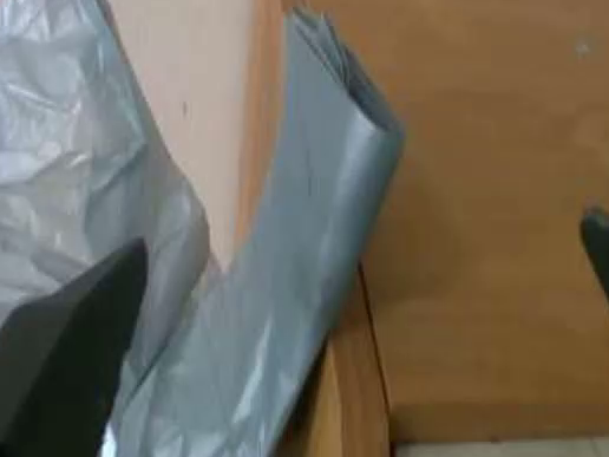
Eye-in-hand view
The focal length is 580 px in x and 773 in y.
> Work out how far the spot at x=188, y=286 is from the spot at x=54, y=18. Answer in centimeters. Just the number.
9.1
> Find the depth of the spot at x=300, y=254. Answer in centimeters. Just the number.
15.1
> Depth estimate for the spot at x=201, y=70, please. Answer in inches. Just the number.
17.9
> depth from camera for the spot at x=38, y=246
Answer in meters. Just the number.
0.205
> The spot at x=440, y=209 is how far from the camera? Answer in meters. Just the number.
0.188
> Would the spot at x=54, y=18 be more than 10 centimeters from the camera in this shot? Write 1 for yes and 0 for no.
1
